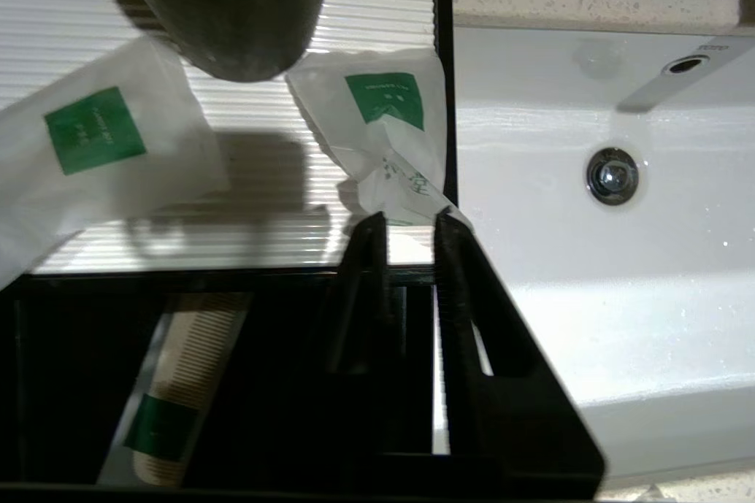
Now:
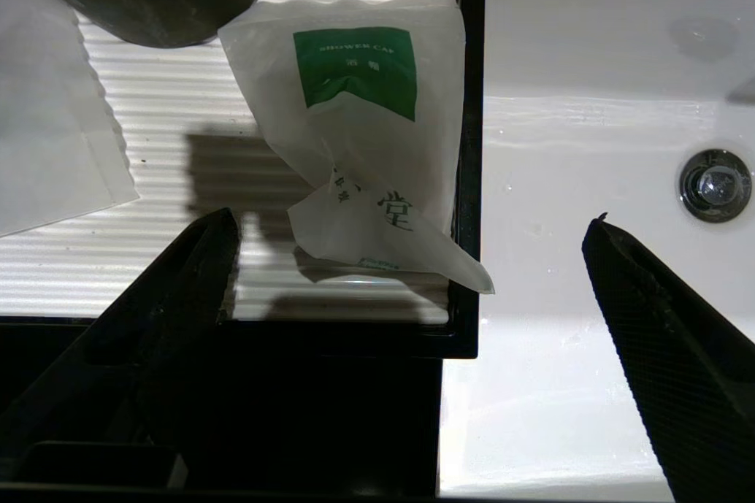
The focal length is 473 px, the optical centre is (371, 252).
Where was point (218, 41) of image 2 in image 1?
[282, 78]
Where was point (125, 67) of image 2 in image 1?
[215, 95]
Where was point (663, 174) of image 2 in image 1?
[573, 168]
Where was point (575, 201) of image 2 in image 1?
[507, 190]
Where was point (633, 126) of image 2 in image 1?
[550, 130]
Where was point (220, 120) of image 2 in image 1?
[283, 131]
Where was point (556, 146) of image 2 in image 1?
[492, 147]
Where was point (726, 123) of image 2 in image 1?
[618, 127]
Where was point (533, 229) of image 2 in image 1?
[477, 214]
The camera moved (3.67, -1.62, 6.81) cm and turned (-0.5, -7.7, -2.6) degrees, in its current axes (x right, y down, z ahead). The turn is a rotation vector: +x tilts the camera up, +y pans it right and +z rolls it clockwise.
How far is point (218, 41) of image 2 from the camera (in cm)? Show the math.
Match in image 1: (282, 78)
Lens distortion: small
Without the rotation = (282, 78) rotated by (0.5, 7.7, 2.6) degrees = (354, 74)
Shift in x = 354 - 218 = 136 px
Pixels from centre = 354 - 371 = -17 px
Depth = (focal length * move right - pixels from centre * move ahead) / shift = (473 * 3.67 - (-17) * 6.81) / 136 = (1735.91 - (-115.77)) / 136 = 1851.68 / 136 = 13.6 cm
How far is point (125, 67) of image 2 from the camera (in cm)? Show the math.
Match in image 1: (215, 95)
Lens distortion: small
Without the rotation = (215, 95) rotated by (0.5, 7.7, 2.6) degrees = (290, 90)
Shift in x = 290 - 125 = 165 px
Pixels from centre = 290 - 371 = -81 px
Depth = (focal length * move right - pixels from centre * move ahead) / shift = (473 * 3.67 - (-81) * 6.81) / 165 = (1735.91 - (-551.61)) / 165 = 2287.52 / 165 = 13.9 cm
